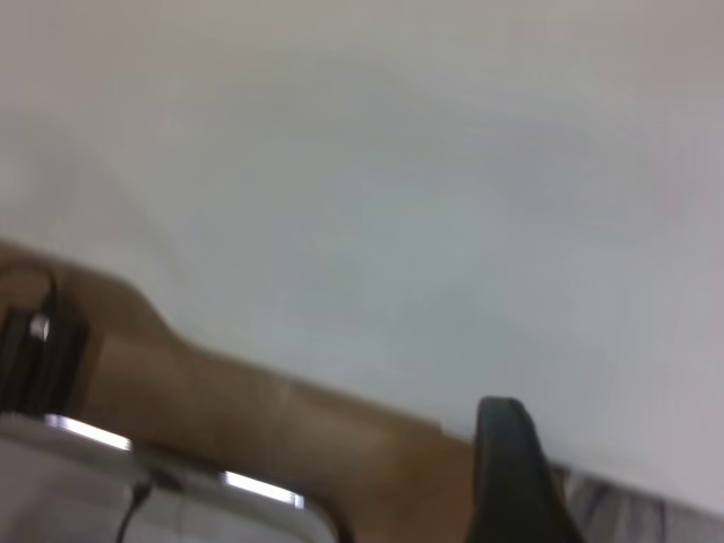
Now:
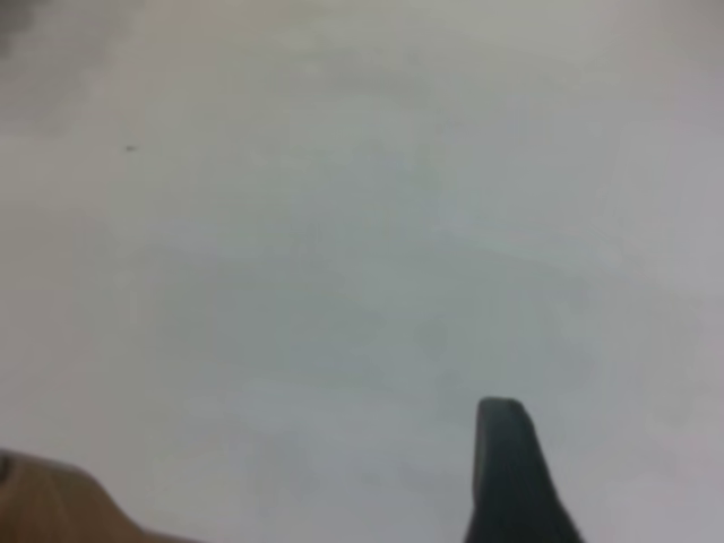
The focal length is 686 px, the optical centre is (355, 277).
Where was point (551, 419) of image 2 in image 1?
[625, 271]
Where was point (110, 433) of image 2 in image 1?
[151, 249]
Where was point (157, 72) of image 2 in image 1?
out of view
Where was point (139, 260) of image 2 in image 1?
[177, 52]
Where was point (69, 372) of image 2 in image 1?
[106, 179]
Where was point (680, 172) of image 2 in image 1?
out of view
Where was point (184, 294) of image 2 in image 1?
[228, 98]
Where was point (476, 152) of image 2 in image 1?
out of view
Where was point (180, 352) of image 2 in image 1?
[223, 166]
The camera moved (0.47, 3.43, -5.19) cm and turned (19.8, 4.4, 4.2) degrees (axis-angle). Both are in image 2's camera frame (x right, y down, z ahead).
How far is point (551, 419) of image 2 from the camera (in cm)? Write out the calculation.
Same point in image 1: (625, 271)
Lens distortion: small
Corrected for the turn = (625, 271) rotated by (-19.8, -4.4, -4.2) degrees = (586, 495)
Shift in y = 495 - 419 = 76 px
Pixels from centre = 495 - 277 = 218 px
Depth = (focal length * move down - pixels from centre * move ahead) / shift = (686 * 3.43 - 218 * (-5.19)) / 76 = (2352.98 - (-1131.42)) / 76 = 3484.4 / 76 = 45.8 cm
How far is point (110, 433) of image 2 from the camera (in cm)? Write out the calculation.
Same point in image 1: (151, 249)
Lens distortion: small
Corrected for the turn = (151, 249) rotated by (-19.8, -4.4, -4.2) degrees = (87, 514)
Shift in y = 514 - 433 = 81 px
Pixels from centre = 514 - 277 = 237 px
Depth = (focal length * move down - pixels from centre * move ahead) / shift = (686 * 3.43 - 237 * (-5.19)) / 81 = (2352.98 - (-1230.03)) / 81 = 3583.01 / 81 = 44.2 cm
